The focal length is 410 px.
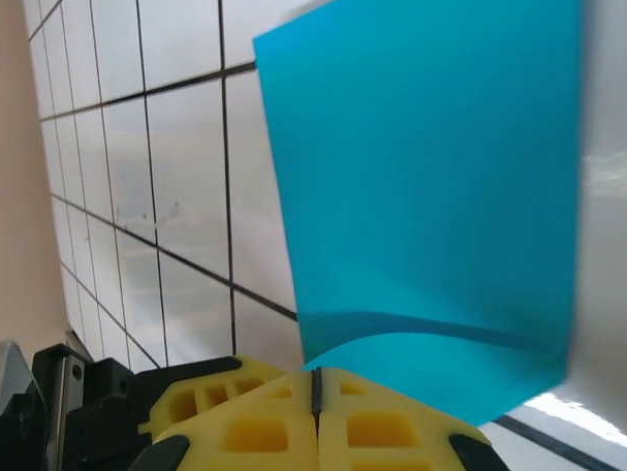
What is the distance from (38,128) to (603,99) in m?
0.69

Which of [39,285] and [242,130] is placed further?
[39,285]

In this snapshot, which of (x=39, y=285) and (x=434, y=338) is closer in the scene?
(x=434, y=338)

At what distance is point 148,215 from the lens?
283 millimetres

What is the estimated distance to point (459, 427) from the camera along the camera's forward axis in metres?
0.06

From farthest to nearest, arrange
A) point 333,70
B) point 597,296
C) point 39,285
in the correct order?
1. point 39,285
2. point 333,70
3. point 597,296

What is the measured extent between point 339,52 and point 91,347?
20.75 inches

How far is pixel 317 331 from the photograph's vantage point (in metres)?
0.16

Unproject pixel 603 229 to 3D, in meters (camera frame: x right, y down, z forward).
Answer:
(0.059, -0.001, 0.083)

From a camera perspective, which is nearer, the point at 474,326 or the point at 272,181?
the point at 474,326

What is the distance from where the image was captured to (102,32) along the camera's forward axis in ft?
0.99

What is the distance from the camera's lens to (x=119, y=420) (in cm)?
13.2

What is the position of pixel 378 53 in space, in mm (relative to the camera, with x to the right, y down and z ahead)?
(19, -52, 117)

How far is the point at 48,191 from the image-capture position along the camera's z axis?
0.60 metres

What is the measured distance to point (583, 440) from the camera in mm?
91

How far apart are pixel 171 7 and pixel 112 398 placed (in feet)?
0.62

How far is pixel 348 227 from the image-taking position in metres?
0.14

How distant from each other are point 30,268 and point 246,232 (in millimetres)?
578

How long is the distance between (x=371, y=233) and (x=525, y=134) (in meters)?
0.05

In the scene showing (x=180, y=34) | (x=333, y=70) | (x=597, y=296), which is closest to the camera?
(x=597, y=296)

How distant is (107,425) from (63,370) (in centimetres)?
3.6

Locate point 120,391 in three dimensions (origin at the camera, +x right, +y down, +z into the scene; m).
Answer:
(-0.079, 0.064, 0.164)

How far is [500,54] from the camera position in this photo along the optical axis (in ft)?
0.30
